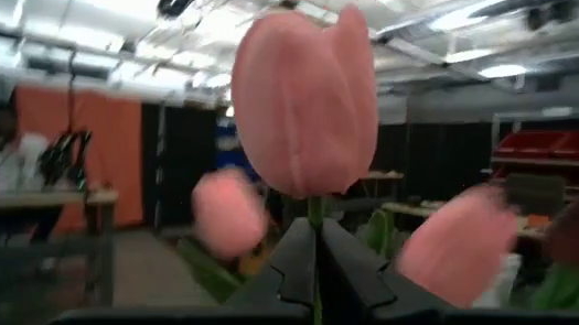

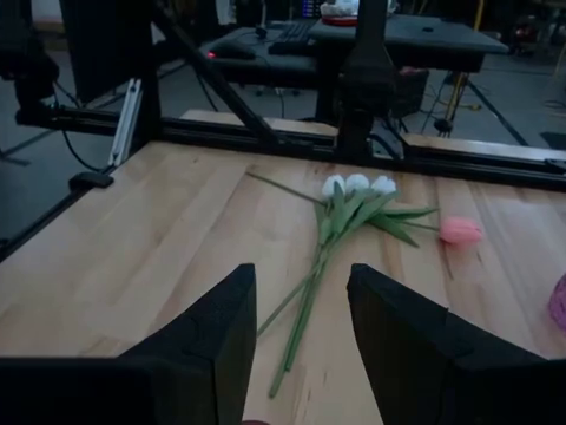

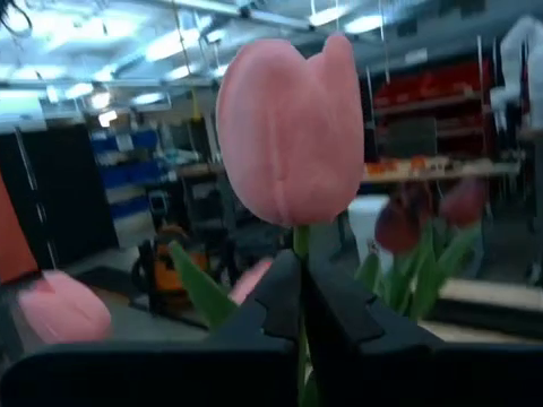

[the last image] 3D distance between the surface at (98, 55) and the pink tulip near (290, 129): 592 centimetres
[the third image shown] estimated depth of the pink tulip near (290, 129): 9 centimetres
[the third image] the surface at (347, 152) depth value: 9 centimetres
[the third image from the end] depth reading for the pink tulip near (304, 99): 9 centimetres
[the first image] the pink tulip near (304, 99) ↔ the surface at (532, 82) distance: 551 centimetres
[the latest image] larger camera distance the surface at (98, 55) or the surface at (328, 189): the surface at (98, 55)
